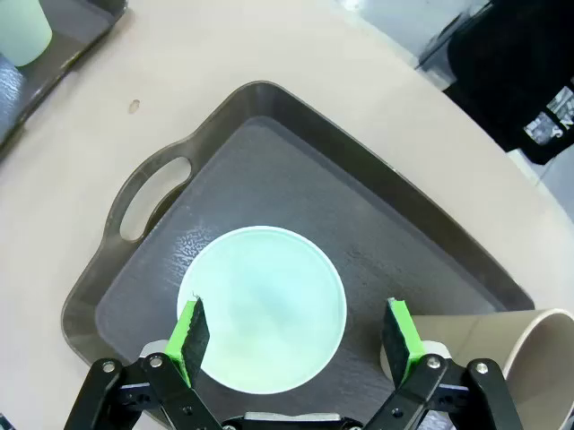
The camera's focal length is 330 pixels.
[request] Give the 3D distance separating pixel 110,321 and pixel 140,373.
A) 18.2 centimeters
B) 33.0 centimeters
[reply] A)
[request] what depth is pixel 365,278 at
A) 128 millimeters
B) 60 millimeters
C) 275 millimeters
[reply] C)
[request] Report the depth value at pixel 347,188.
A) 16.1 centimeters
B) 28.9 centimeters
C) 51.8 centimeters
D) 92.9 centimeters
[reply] B)
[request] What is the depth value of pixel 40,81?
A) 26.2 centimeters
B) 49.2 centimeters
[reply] A)
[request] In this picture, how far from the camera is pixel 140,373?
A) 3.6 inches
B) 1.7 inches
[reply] A)
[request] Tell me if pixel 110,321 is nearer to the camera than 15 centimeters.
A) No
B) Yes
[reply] A)
